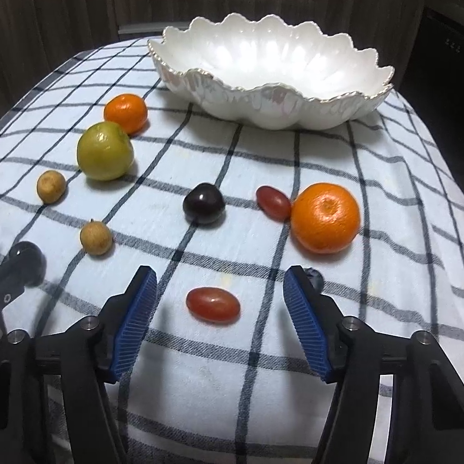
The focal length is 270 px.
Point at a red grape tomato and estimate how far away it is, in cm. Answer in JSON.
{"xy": [213, 304], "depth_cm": 13.3}
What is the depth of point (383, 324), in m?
0.131
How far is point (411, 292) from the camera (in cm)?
14.0
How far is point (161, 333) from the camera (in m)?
0.133
